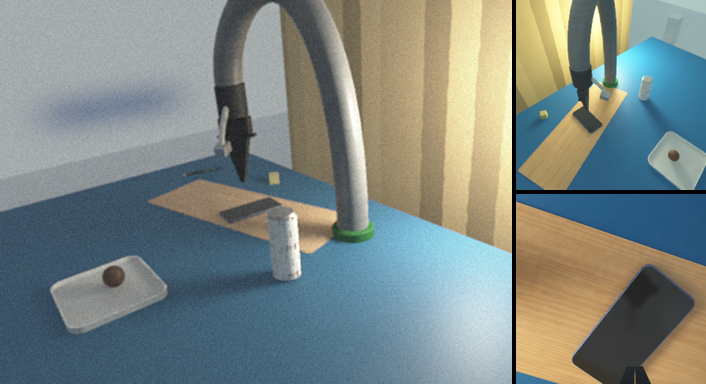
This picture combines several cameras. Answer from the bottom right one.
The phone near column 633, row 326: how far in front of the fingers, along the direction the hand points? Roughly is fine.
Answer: Still 3 in.
